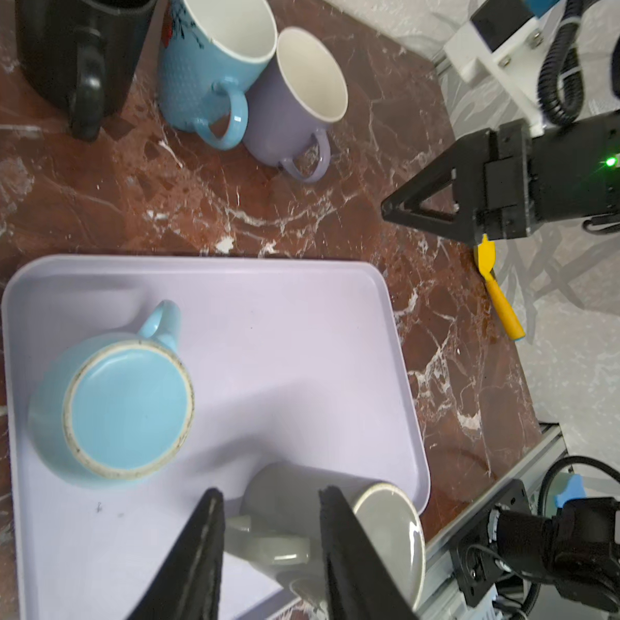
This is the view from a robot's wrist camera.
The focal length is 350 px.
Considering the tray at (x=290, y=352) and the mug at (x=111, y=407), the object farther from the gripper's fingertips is the tray.
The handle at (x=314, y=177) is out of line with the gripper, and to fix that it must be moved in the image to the left.
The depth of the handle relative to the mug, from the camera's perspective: farther.
